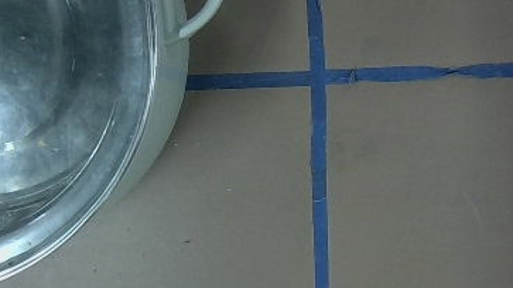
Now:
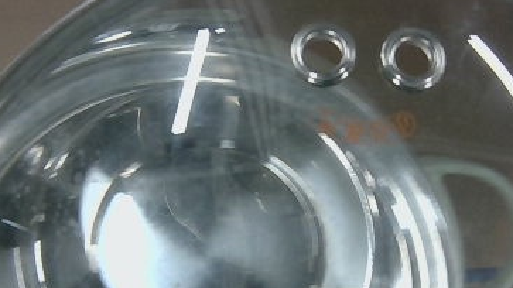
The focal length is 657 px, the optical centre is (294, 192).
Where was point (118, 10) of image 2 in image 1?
out of view
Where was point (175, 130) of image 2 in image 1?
out of view
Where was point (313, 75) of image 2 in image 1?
out of view
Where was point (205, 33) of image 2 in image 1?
out of view
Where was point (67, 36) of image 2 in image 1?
out of view
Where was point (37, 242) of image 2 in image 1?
out of view
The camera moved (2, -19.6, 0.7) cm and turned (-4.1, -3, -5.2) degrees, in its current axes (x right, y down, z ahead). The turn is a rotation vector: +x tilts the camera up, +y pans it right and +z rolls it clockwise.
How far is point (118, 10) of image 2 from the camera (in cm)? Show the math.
Match in image 1: out of view, so can't triangulate
Depth ≈ 20.6 cm
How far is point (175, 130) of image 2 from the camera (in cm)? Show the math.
Match in image 1: out of view, so can't triangulate
Depth ≈ 24.5 cm
